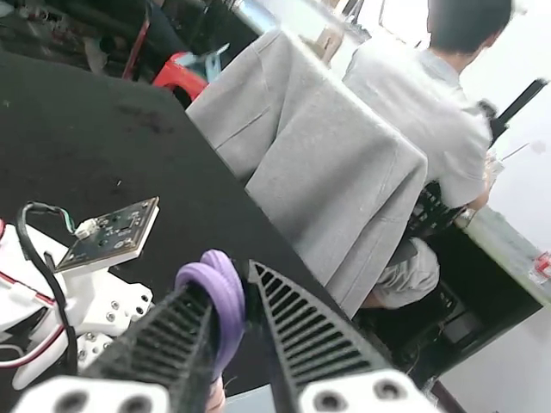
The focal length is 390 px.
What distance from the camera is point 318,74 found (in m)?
0.74

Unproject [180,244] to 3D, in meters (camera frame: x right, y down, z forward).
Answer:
(-0.116, 0.053, 0.499)

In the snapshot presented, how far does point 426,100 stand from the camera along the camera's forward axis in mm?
798

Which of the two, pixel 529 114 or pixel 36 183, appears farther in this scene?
pixel 529 114

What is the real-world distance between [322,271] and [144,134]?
40.1 cm

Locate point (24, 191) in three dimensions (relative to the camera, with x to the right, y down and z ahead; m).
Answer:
(-0.272, -0.013, 0.432)

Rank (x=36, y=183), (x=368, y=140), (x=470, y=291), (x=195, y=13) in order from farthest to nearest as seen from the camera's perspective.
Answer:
(x=195, y=13), (x=470, y=291), (x=368, y=140), (x=36, y=183)

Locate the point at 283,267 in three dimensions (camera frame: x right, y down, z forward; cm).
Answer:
(2.0, 9.5, 57.9)

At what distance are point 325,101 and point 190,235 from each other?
1.248 feet

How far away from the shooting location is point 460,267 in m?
1.38

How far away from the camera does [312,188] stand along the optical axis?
74.8 centimetres

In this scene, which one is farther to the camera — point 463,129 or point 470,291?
point 470,291

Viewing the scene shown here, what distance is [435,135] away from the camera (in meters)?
0.80

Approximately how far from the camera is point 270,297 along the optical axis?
0.352 ft

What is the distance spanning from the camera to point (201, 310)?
0.10 metres

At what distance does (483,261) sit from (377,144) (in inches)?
35.20

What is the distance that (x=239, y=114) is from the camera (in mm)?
843

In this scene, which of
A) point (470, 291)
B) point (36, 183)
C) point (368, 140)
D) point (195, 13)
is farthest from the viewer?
point (195, 13)

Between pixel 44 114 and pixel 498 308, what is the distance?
4.634ft

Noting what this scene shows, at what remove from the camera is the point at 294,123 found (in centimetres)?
77.6

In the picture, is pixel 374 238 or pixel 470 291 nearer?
pixel 374 238

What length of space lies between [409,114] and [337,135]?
19.5 cm

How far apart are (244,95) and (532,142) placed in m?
1.40
